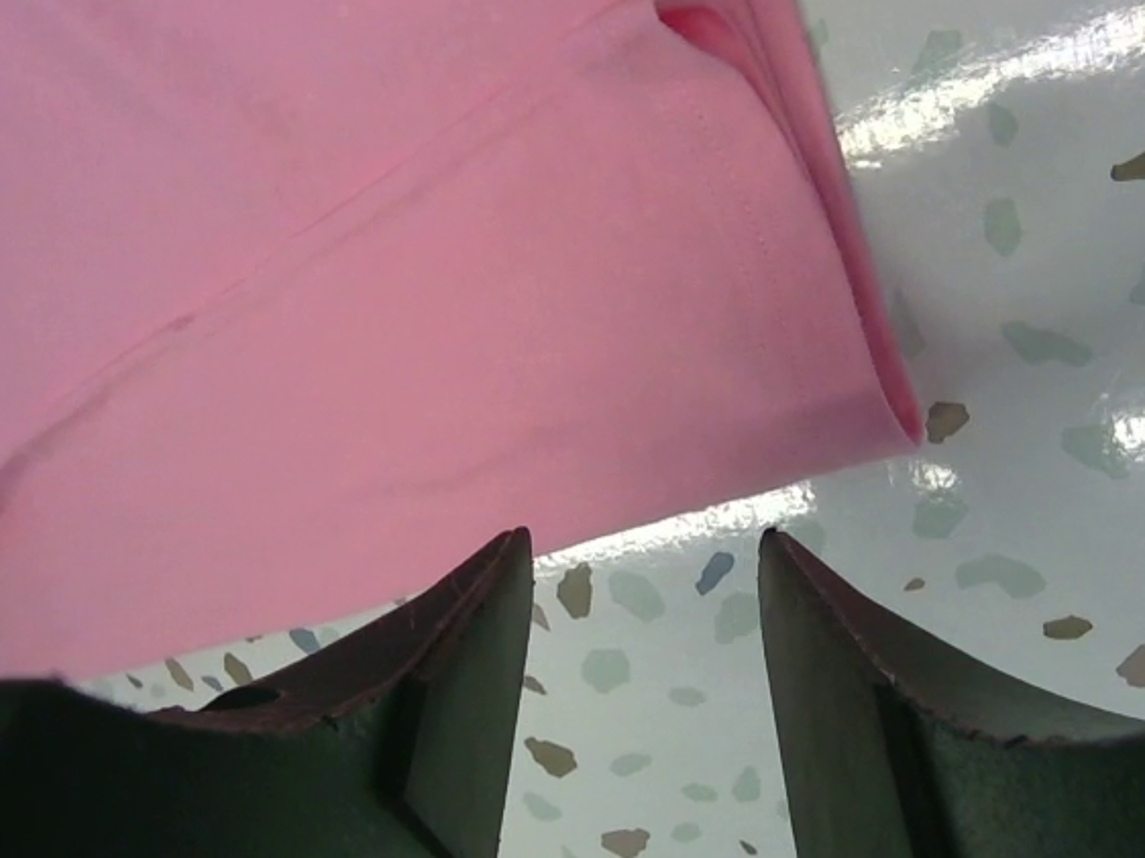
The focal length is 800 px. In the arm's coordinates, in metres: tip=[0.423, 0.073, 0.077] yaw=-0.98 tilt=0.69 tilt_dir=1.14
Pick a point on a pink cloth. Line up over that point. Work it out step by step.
Pink cloth: pixel (392, 257)
Going straight down, the gripper lands at: (746, 456)
Offset right in the picture ≈ -0.105 m
Offset up in the picture ≈ 0.048 m
Picture right, in the arm's axes = (cos(yaw), sin(yaw)) = (cos(-0.98), sin(-0.98)) = (0.557, -0.830)
Picture up, in the arm's axes = (-sin(yaw), cos(yaw)) = (0.830, 0.557)
Move = offset right × picture right + offset up × picture up = -0.105 × (0.557, -0.830) + 0.048 × (0.830, 0.557) = (-0.019, 0.114) m
Target = tip + move = (0.423, 0.073) + (-0.019, 0.114) = (0.404, 0.187) m
Distance to move = √((-0.019)² + 0.114²) = 0.116 m
Lined up to begin with (within 0.02 m)? 0.116 ≥ 0.02, so no
